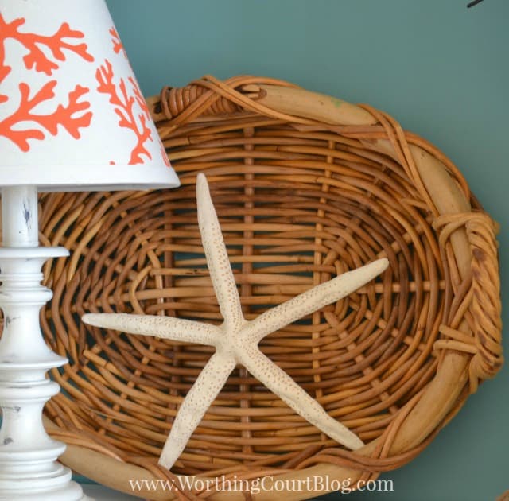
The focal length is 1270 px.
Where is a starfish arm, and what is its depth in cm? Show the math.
Position in the image: (217, 256)
Endpoints: (198, 175), (235, 328)
Size in pixels = √((235 − 198)² + (328 − 175)²) = 157 px
Physical size ≈ 12.3 cm
Depth = focal length × physical size ÷ size in pixels = 1270 × 12.3 ÷ 157 = 99.5 cm
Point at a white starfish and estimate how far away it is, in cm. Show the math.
Position in the image: (238, 336)
Endpoints: (85, 315), (359, 439)
Size in pixels = √((359 − 85)² + (439 − 315)²) = 301 px
Physical size ≈ 23.4 cm
Depth = focal length × physical size ÷ size in pixels = 1270 × 23.4 ÷ 301 = 98.7 cm
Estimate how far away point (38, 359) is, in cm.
90.8
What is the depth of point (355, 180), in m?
1.01
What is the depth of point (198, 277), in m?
1.06
